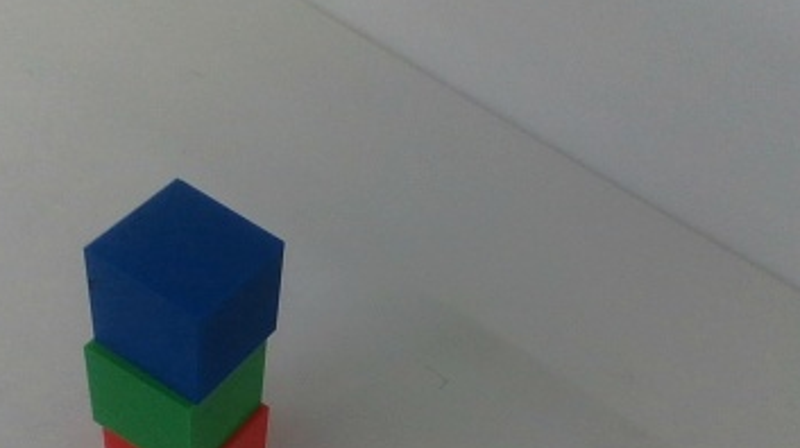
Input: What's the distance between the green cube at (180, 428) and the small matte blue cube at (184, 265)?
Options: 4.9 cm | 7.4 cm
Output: 7.4 cm
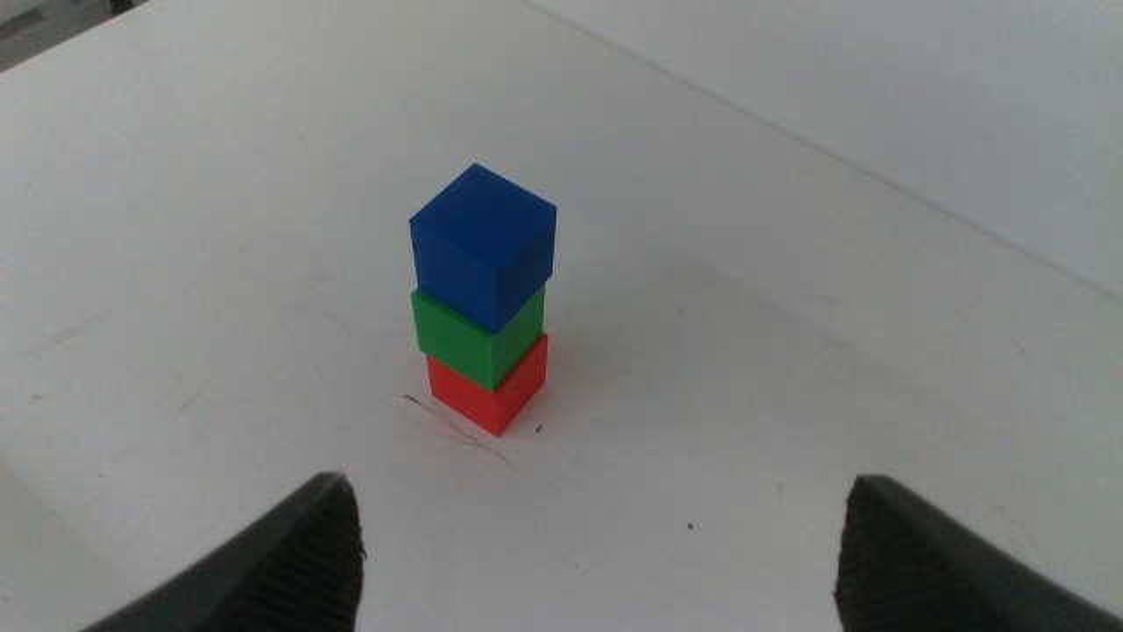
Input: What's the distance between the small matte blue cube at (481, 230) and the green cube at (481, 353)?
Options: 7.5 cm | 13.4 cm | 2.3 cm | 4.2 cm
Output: 7.5 cm
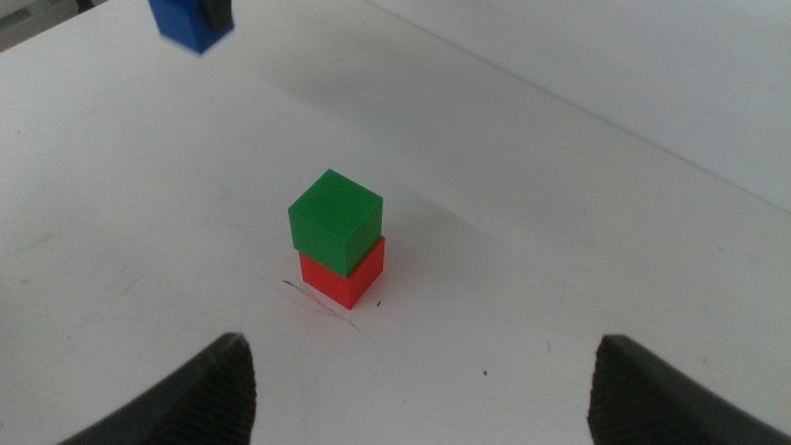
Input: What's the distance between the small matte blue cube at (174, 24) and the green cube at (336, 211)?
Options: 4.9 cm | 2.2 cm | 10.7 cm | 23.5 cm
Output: 23.5 cm
